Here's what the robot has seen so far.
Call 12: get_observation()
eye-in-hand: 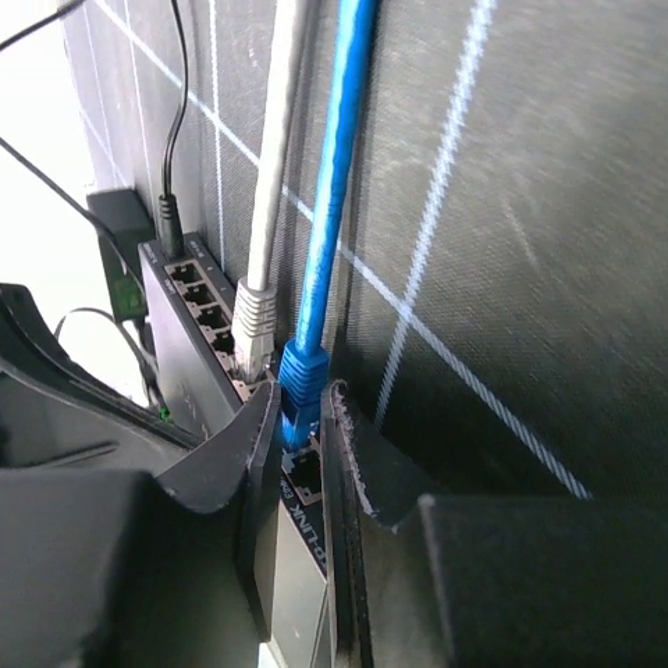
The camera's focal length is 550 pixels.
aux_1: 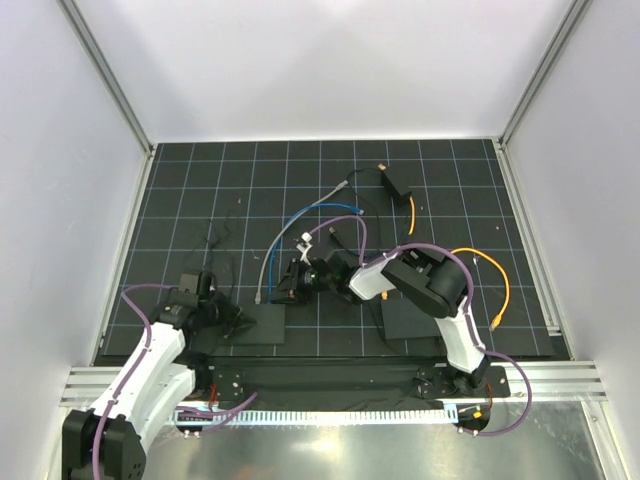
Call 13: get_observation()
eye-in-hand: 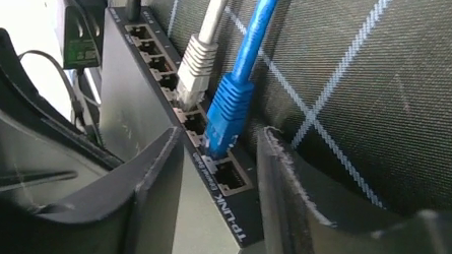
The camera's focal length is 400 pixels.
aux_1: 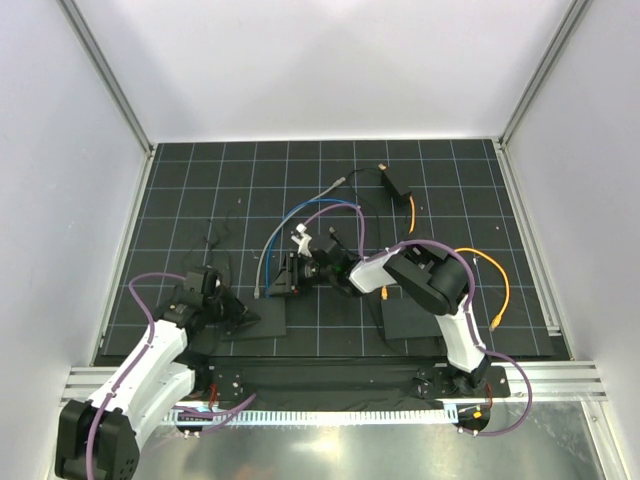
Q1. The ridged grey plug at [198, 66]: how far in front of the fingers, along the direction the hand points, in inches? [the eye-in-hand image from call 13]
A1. 1.1 inches

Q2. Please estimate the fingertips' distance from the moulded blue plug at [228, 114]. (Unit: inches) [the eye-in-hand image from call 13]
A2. 0.4 inches

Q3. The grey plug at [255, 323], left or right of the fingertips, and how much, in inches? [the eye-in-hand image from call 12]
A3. left: 0.6 inches

